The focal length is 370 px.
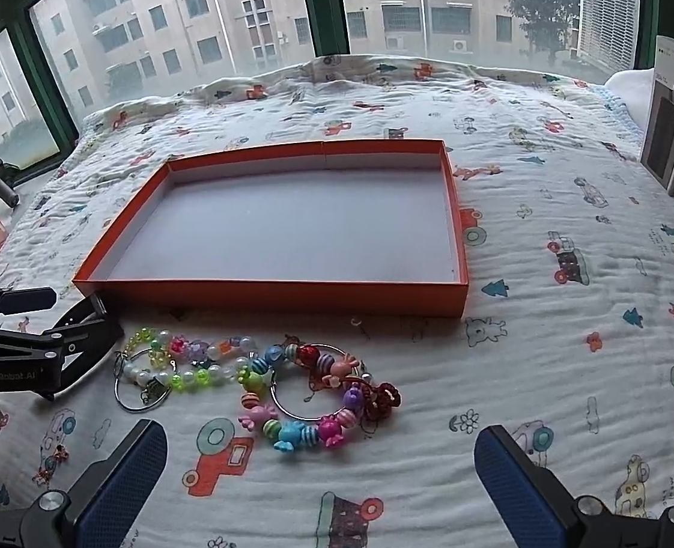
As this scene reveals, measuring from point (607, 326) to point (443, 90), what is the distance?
425mm

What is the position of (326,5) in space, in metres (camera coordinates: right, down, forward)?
(-0.010, -0.422, 0.465)

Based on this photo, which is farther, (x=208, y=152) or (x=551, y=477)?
(x=208, y=152)

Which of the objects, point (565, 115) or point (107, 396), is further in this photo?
point (565, 115)

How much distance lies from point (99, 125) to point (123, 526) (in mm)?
749

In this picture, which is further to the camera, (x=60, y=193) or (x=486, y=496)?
(x=60, y=193)

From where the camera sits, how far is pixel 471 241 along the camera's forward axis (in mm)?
262

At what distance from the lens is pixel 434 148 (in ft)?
1.07

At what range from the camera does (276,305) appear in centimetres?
23.0

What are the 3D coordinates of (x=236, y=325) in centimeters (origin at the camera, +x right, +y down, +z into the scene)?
(-6.5, 3.3, 23.2)

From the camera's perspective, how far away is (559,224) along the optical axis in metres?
0.27

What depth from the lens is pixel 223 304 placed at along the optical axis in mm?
239

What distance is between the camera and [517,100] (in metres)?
0.45

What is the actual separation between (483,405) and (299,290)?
122mm

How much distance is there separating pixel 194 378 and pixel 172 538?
0.315 feet

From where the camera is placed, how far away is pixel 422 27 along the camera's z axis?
0.50 meters

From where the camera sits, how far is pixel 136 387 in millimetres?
205
